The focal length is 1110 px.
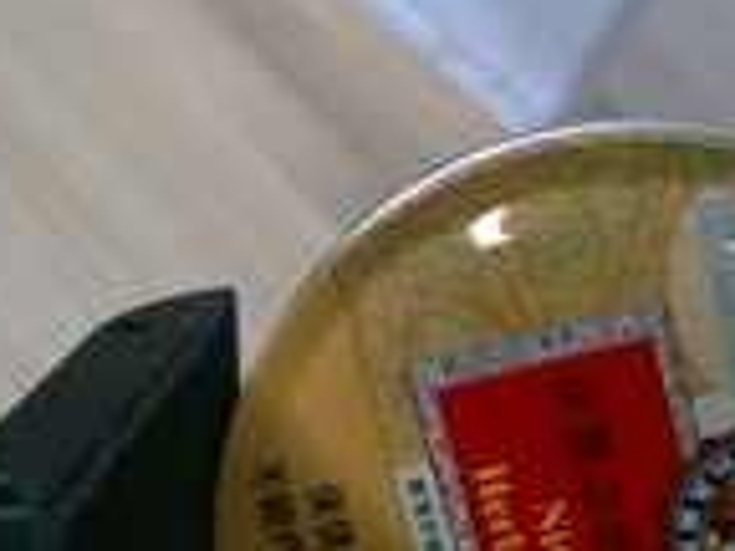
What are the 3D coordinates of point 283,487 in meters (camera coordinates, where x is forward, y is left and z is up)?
(0.078, 0.005, -0.015)

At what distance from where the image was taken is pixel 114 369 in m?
0.081

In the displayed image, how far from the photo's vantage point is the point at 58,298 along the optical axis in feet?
0.763

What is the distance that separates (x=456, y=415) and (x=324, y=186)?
0.162 m

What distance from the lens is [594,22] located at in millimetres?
163

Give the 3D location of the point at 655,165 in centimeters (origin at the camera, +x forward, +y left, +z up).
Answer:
(7.4, -2.0, 0.8)

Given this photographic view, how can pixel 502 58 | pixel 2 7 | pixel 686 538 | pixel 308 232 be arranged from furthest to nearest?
1. pixel 2 7
2. pixel 308 232
3. pixel 502 58
4. pixel 686 538

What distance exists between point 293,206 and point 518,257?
6.35 inches

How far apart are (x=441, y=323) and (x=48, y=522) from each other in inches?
1.09

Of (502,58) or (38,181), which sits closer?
(502,58)

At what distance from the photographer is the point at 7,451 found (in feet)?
0.230

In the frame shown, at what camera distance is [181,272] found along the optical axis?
23.2cm

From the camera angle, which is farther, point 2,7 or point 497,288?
point 2,7

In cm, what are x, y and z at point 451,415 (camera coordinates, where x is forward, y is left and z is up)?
(7.6, -0.6, -1.0)

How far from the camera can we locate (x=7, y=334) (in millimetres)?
231

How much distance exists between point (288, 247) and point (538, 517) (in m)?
0.160

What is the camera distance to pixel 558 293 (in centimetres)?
7.5

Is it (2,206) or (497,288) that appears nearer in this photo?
(497,288)

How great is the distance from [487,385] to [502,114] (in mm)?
107

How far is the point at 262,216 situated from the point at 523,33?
0.080 metres

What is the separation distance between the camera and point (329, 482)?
77 millimetres

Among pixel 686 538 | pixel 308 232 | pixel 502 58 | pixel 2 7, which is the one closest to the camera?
pixel 686 538

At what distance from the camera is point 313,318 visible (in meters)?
0.078
